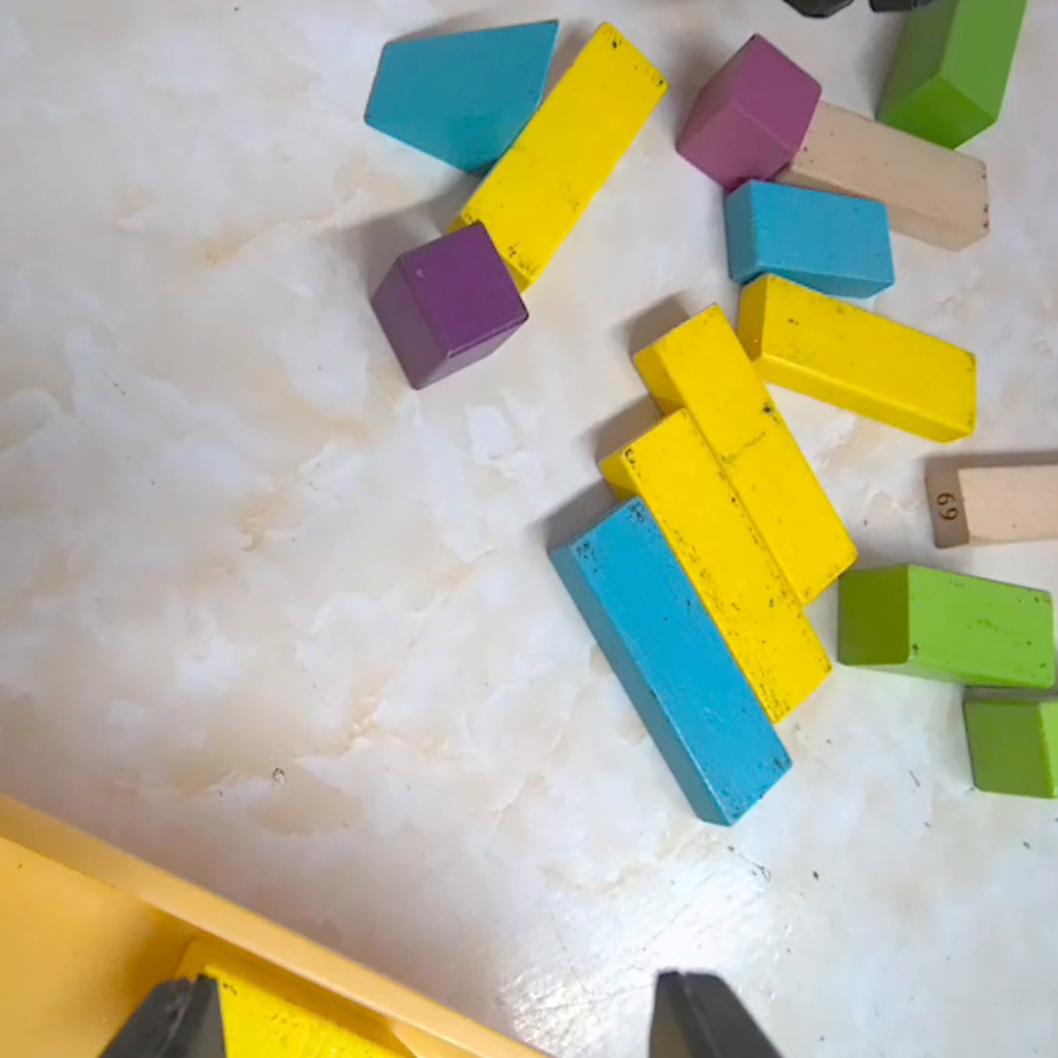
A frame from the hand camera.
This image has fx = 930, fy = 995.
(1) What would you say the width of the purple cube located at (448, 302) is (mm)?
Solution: Just about 38 millimetres.
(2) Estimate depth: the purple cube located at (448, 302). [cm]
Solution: Roughly 25.0 centimetres.
